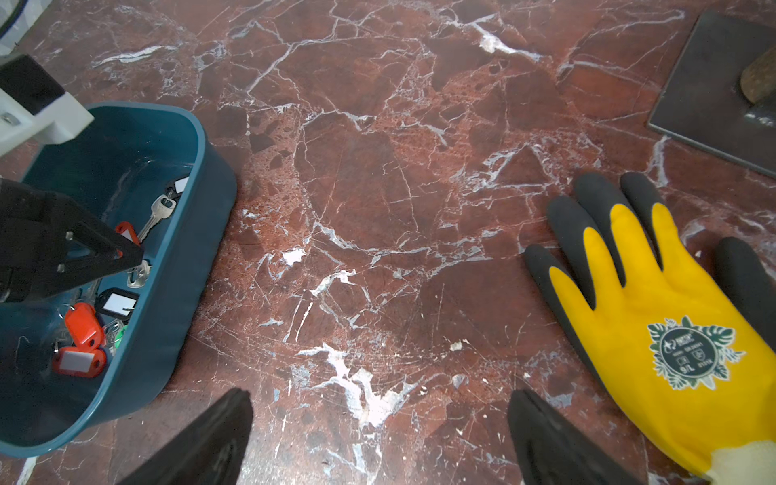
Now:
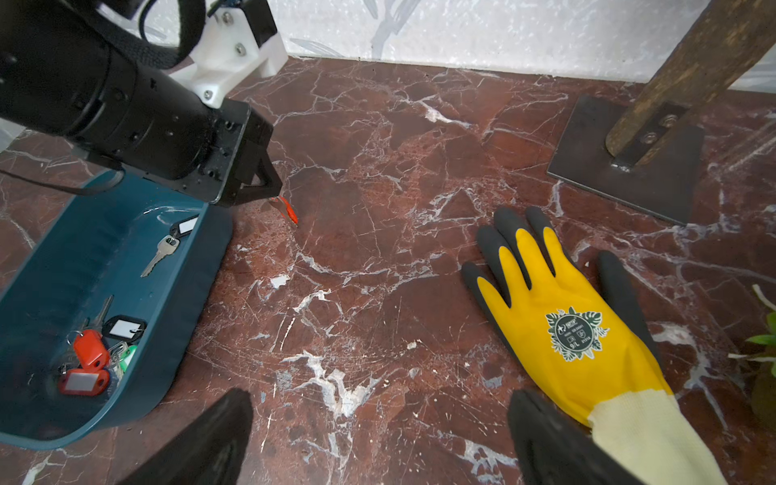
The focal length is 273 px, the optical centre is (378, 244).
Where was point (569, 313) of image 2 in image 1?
[682, 325]
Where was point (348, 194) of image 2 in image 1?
[377, 149]
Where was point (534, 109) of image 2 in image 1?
[633, 34]
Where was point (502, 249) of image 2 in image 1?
[588, 231]
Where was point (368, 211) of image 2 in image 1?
[403, 172]
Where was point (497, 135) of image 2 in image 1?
[578, 71]
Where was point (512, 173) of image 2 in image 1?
[597, 124]
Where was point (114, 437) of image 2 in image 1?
[115, 425]
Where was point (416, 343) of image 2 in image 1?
[462, 344]
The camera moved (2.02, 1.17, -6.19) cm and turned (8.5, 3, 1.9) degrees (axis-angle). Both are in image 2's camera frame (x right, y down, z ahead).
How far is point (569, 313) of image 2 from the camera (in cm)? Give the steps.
Same point in image 1: (682, 325)
Lens distortion: small
Without the rotation = (682, 325) rotated by (-8.5, -3, -1.9) degrees = (669, 355)
Disparity in x = 669 − 569 = 100 px
Pixels from centre = 669 − 378 = 291 px
Depth = (focal length × move right − pixels from centre × move ahead) / disparity = (273 × 2.02 − 291 × (-6.19)) / 100 = (551.46 − (-1801.29)) / 100 = 2352.75 / 100 = 23.5 cm
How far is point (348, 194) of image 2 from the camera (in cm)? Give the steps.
Same point in image 1: (377, 149)
Lens distortion: small
Without the rotation = (377, 149) rotated by (-8.5, -3, -1.9) degrees = (361, 193)
Disparity in x = 361 − 348 = 13 px
Pixels from centre = 361 − 378 = -17 px
Depth = (focal length × move right − pixels from centre × move ahead) / disparity = (273 × 2.02 − (-17) × (-6.19)) / 13 = (551.46 − 105.23) / 13 = 446.23 / 13 = 34.3 cm
